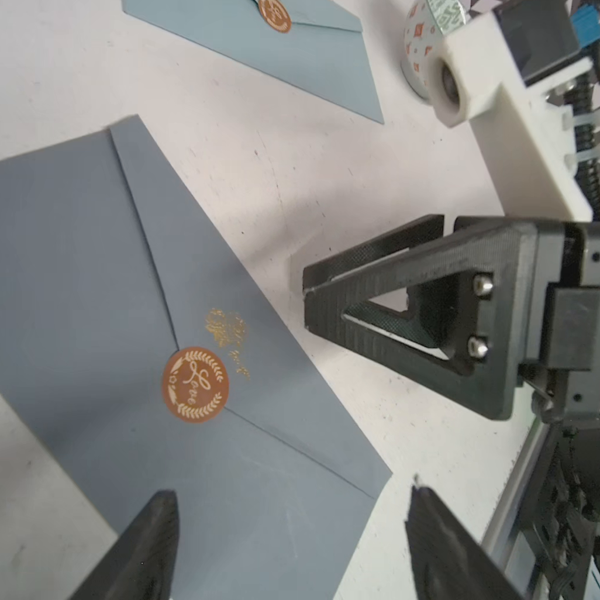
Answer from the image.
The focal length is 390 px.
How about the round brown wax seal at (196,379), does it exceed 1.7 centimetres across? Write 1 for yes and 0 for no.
1
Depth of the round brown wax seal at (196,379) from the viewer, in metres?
0.172 metres
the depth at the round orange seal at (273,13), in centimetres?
29.7 centimetres
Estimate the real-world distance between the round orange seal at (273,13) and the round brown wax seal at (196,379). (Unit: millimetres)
264 millimetres
